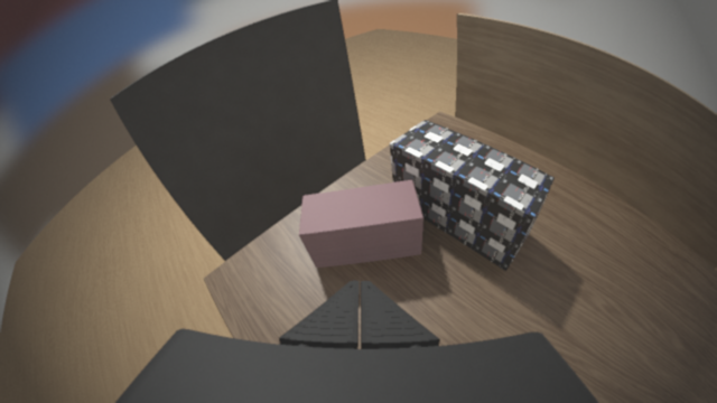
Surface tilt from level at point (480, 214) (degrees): 90
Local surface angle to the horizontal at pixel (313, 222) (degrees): 0
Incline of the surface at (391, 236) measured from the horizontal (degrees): 90
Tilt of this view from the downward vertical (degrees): 44
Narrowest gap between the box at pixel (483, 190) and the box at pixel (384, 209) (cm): 1
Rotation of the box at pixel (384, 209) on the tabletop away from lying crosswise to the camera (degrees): 3
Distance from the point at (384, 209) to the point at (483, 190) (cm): 13
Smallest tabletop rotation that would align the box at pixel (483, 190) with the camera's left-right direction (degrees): 47
